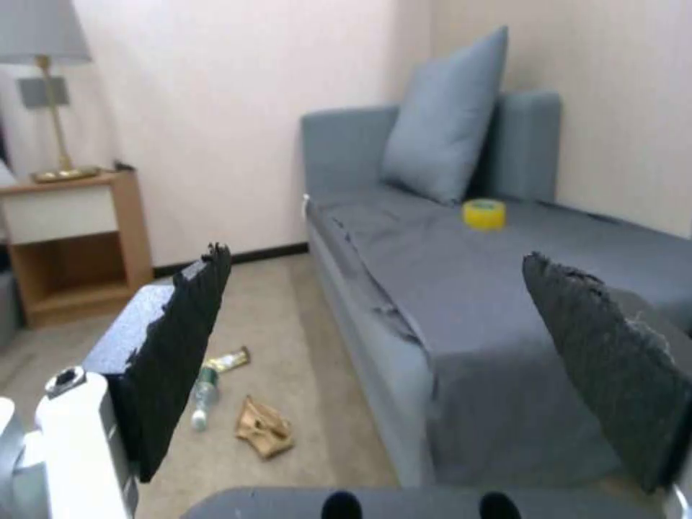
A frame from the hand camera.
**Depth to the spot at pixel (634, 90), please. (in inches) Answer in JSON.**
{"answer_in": 37.1}

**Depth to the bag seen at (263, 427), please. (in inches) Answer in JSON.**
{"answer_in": 34.0}

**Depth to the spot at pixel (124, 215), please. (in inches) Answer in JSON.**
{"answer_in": 59.5}

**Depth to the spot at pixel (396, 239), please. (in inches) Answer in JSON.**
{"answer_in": 37.9}

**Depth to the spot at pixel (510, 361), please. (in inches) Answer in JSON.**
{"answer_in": 21.2}

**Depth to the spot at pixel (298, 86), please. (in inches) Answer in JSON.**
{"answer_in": 72.5}

